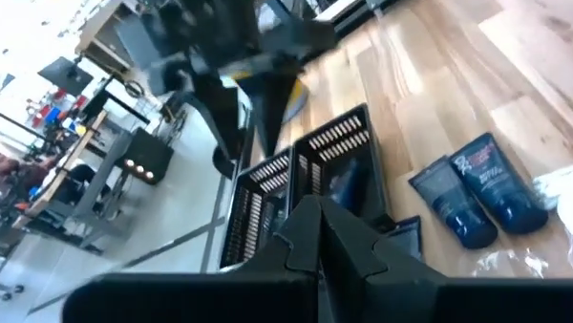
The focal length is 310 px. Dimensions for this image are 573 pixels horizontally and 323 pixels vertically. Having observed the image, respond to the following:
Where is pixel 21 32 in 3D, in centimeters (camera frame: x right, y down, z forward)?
(-334.0, -163.2, 391.4)

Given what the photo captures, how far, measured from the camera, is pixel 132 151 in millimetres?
3489

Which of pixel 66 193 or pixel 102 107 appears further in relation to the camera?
pixel 102 107

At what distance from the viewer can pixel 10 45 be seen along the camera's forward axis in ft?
12.63

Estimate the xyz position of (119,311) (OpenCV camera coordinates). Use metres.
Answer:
(-0.019, 0.017, 0.034)

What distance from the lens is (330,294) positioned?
85 millimetres

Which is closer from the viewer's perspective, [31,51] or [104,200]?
[104,200]

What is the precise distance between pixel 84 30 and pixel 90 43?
18.5cm

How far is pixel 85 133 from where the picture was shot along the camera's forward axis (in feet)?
11.71

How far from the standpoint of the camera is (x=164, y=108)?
14.796 feet

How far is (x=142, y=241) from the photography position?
300.6 cm

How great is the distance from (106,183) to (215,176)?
5.721ft

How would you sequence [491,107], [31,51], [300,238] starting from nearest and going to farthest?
[300,238] → [491,107] → [31,51]

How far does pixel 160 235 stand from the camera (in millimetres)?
2828

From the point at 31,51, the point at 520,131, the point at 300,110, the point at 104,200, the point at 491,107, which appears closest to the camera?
the point at 520,131

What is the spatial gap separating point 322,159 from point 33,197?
12.637ft

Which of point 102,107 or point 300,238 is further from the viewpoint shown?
point 102,107

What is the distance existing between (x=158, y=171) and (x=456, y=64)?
3.65 metres

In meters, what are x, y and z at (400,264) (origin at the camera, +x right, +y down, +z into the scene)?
(0.023, 0.020, 0.060)

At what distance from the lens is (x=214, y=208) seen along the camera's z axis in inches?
96.25

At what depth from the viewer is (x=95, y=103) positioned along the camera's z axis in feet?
12.53

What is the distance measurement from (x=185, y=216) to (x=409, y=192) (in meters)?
2.62

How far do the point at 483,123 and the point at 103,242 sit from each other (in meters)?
4.31
